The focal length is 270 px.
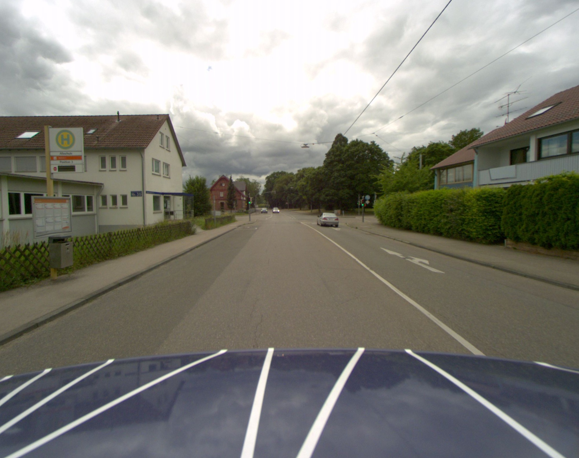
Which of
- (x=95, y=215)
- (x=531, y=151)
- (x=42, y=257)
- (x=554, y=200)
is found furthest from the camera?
(x=95, y=215)

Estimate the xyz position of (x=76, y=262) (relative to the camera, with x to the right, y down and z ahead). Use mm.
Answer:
(-5785, 885, 6870)

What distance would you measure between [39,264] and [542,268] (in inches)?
528

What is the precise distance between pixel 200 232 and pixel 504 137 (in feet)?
71.4

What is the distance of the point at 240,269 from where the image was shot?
25.0 ft

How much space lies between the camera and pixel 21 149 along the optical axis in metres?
19.1

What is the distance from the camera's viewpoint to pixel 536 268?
8.53 metres

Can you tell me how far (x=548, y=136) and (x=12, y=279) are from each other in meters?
24.2

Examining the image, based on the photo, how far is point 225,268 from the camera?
7876mm

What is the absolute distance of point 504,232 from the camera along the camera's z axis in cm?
1134

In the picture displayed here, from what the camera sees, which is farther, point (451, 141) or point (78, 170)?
point (451, 141)

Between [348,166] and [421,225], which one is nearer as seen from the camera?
[421,225]

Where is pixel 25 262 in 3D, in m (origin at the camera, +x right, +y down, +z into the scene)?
(-5.77, 0.73, 5.46)

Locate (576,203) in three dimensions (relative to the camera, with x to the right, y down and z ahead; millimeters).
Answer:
(8579, -796, 8665)

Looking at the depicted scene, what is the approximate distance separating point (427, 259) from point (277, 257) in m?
5.59

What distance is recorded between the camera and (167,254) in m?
10.0

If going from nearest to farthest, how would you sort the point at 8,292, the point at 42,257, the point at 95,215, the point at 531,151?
the point at 8,292
the point at 42,257
the point at 531,151
the point at 95,215

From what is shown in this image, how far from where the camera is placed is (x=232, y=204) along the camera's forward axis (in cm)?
6854

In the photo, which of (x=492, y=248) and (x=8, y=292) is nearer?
(x=8, y=292)

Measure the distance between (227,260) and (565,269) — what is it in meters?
10.1

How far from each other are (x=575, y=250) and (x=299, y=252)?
8409mm

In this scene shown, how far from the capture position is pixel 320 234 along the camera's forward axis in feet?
60.0

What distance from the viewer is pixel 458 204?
548 inches
